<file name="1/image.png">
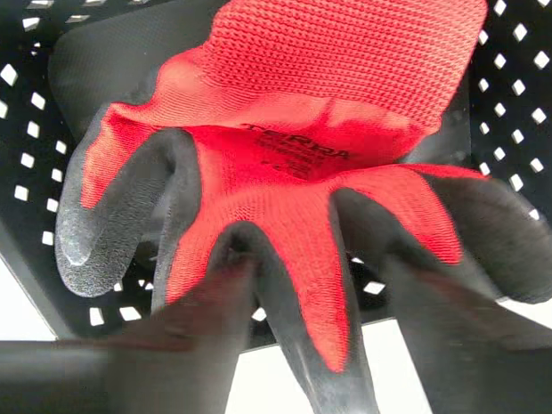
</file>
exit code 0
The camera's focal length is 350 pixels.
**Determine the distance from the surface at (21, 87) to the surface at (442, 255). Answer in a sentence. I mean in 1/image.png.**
Between the surface at (21, 87) and the surface at (442, 255), the distance is 17.0 cm.

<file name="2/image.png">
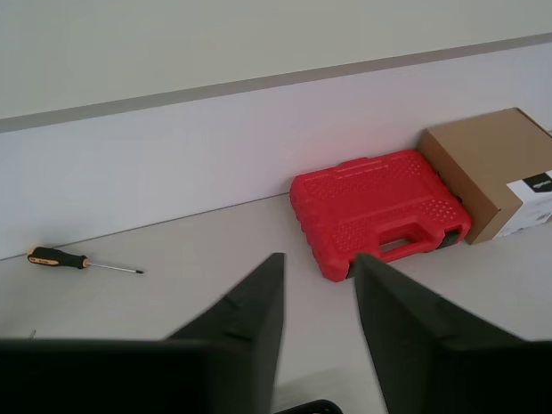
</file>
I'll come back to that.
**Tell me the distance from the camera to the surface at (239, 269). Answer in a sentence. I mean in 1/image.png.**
The estimated depth of the surface at (239, 269) from the camera is 9.0 cm.

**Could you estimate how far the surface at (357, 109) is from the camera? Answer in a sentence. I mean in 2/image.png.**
In camera coordinates, the surface at (357, 109) has a depth of 57.3 cm.

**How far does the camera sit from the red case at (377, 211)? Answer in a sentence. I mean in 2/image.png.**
The camera's distance to the red case at (377, 211) comes out to 59.2 cm.

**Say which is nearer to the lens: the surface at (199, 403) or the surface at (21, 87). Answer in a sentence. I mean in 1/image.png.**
Of the surface at (199, 403) and the surface at (21, 87), the shallower in depth is the surface at (199, 403).

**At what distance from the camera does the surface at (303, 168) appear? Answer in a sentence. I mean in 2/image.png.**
The surface at (303, 168) appears at a camera distance of 65.2 cm.

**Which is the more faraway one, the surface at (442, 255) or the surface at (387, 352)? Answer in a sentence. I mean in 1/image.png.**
Of the surface at (442, 255) and the surface at (387, 352), the one farther from the camera is the surface at (387, 352).

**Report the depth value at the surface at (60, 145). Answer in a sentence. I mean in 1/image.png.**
The camera sees the surface at (60, 145) at a depth of 16.3 cm.

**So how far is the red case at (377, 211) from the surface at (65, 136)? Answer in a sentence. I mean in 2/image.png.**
The Euclidean distance from the red case at (377, 211) to the surface at (65, 136) measures 47.8 cm.

